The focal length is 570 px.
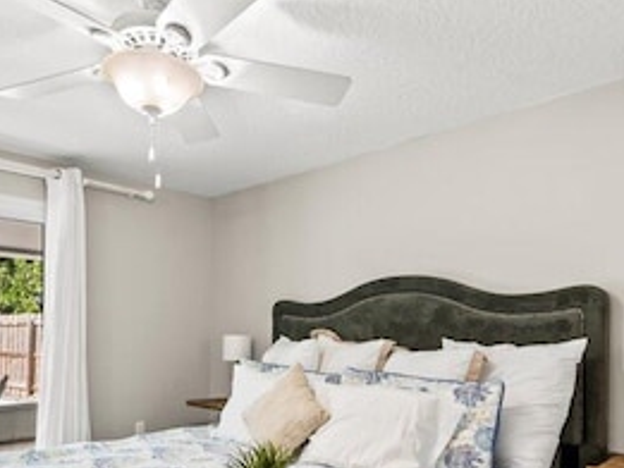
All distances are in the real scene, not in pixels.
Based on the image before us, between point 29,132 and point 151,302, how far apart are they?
1.47 metres

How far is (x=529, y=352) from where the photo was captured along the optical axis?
2569 mm

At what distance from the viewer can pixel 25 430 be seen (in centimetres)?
396

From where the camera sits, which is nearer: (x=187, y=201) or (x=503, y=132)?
(x=503, y=132)

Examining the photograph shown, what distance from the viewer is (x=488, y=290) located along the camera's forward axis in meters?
3.05

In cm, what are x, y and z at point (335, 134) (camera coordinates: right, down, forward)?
(12, -52, 346)

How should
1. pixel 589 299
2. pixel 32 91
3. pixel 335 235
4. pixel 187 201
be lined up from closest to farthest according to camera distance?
1. pixel 32 91
2. pixel 589 299
3. pixel 335 235
4. pixel 187 201

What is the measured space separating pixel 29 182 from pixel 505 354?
3.11 metres

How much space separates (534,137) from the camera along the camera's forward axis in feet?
9.98

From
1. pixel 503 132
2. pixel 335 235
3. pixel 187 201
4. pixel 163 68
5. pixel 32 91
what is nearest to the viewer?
pixel 163 68

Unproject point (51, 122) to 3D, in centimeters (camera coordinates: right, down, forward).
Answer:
(-146, -58, 327)

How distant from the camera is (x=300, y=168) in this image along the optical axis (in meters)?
4.06

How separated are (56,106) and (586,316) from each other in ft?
9.20

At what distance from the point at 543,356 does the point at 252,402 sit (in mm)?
1407

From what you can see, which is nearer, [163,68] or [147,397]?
[163,68]

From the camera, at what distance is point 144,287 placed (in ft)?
14.0

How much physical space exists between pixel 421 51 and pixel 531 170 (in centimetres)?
92

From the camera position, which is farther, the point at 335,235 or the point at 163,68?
the point at 335,235

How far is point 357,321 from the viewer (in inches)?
136

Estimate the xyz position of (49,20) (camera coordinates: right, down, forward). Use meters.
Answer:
(-0.98, -0.75, 2.23)

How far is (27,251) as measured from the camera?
3904 millimetres

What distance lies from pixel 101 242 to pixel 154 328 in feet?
2.47

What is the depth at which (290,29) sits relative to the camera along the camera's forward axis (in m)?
2.33
